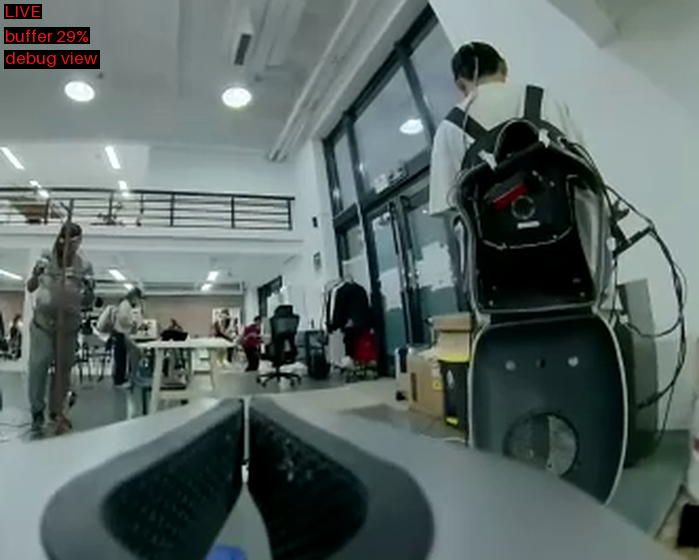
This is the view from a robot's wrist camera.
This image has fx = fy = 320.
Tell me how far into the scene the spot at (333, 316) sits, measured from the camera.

4.69 meters

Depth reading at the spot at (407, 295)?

4.20 meters

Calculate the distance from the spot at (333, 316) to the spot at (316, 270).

1.46 meters

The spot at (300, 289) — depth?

6.47 meters

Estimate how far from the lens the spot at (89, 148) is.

4.81 meters

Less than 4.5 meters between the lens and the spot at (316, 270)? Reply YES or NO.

NO

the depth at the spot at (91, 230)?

4.46 meters

